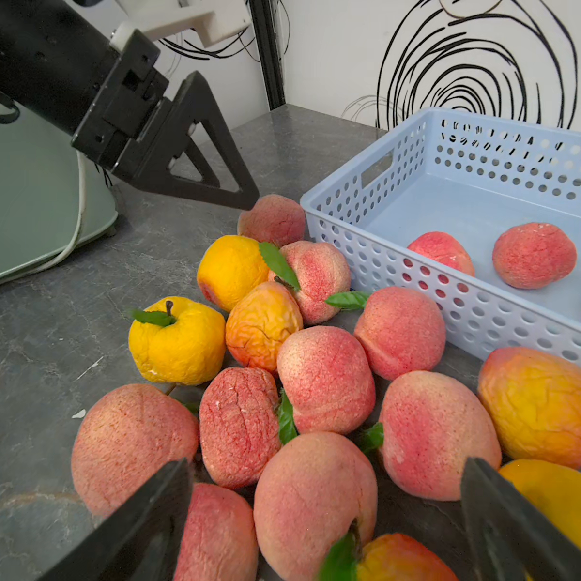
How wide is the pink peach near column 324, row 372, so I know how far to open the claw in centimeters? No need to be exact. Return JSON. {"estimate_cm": 5}
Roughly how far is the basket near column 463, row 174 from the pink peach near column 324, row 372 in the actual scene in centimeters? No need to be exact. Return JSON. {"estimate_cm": 35}
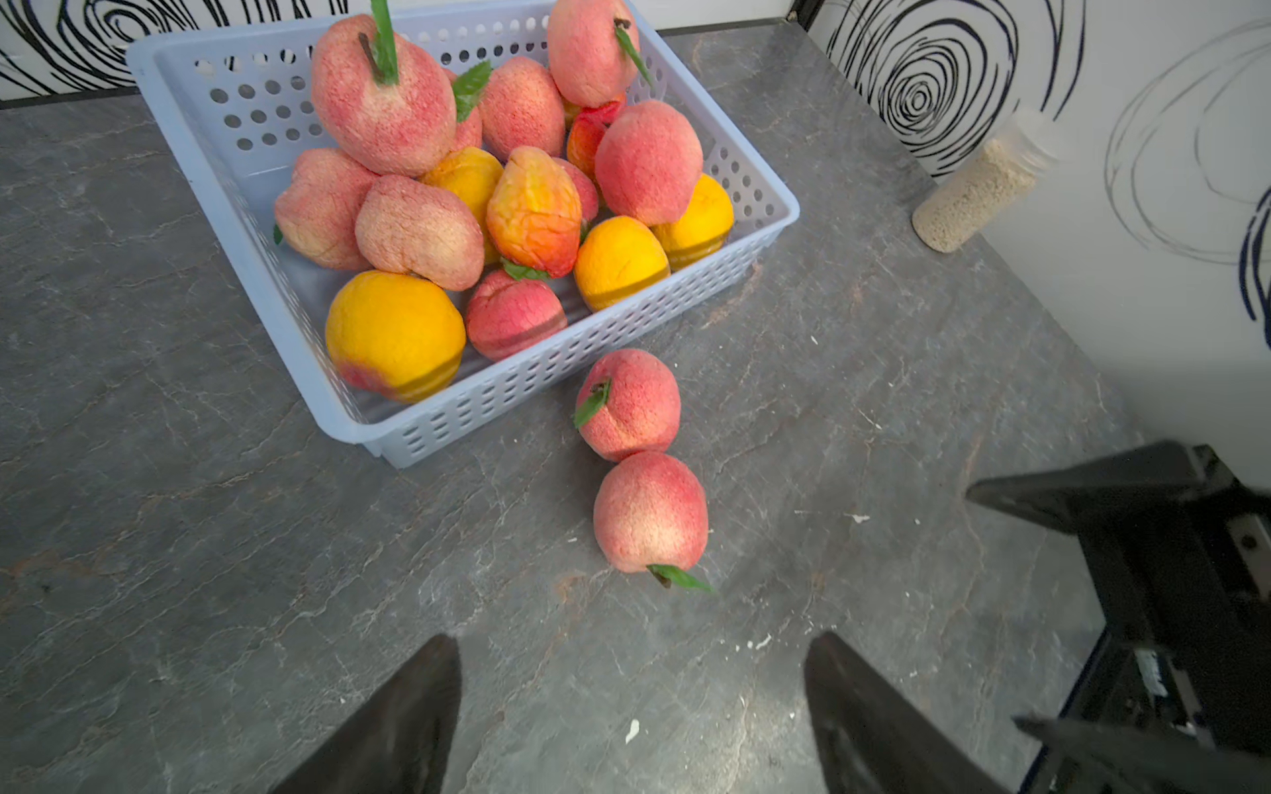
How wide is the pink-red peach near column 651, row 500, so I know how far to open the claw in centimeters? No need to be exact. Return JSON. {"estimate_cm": 6}
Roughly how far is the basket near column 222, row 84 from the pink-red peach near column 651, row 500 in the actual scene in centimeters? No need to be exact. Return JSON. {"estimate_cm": 35}
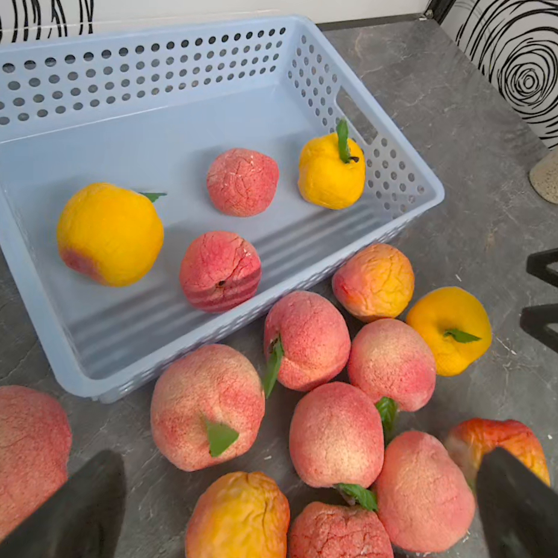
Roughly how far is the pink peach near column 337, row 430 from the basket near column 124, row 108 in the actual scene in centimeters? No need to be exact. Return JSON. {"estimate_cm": 34}
